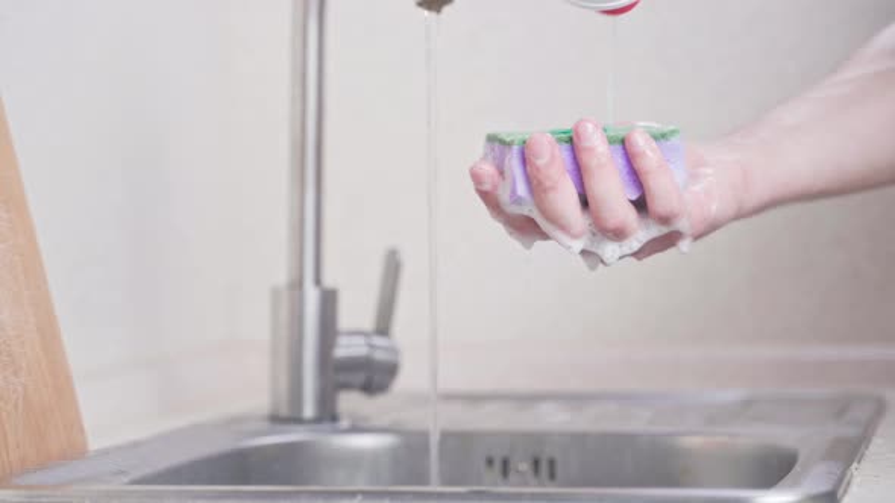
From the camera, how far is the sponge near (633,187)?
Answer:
0.89m.
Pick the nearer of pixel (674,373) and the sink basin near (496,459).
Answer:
The sink basin near (496,459).
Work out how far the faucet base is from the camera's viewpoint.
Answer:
1.26m.
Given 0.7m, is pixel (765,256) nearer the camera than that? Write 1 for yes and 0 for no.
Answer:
0
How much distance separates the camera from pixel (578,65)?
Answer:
1.57m.
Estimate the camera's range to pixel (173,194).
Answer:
1.47m.
